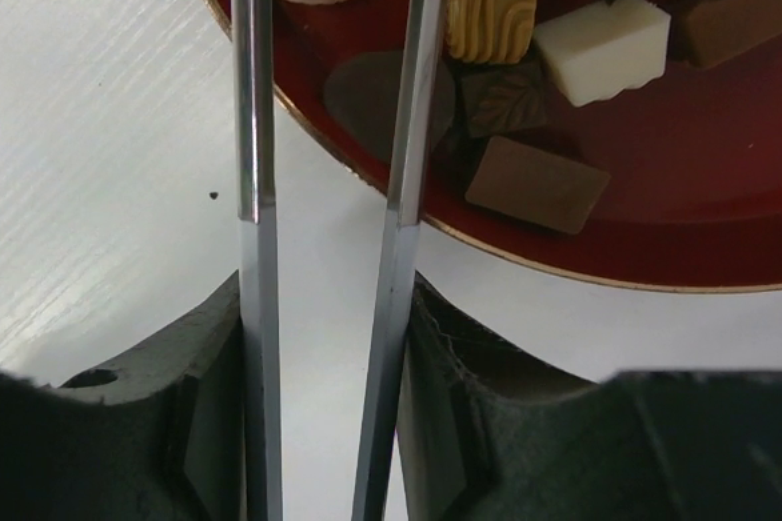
Question: Should someone behind the camera, looking the same way, grab the dark red plate near column 749, row 148 with their left or right hand if they want to reach across their body?
Answer: left

Question: Rotating the image by a full turn, which half holds the white block near column 603, row 44, left or right?
Answer: right

Question: The brown block near column 533, row 184 would end up on which side, right or left, if the picture were turned through 180°?
Answer: left

Question: If the white block near column 603, row 44 slid straight away from the gripper, which way would it move across this image, left or right?
Answer: right

